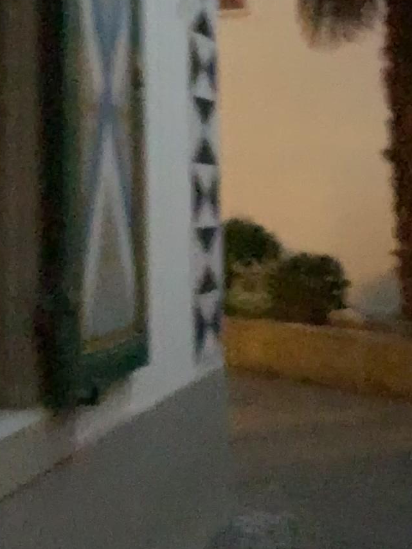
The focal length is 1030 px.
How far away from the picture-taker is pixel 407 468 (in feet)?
16.6

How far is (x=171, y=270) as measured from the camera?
373cm

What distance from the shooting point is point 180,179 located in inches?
152

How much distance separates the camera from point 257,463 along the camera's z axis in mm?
5104

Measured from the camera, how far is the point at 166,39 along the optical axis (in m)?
3.62

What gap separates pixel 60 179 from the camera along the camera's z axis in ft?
8.81

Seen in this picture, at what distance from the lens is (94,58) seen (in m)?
2.83

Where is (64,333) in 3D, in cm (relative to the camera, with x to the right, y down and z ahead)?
(-37, 15, 272)

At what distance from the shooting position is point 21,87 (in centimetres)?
256

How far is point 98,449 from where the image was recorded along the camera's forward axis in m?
3.00
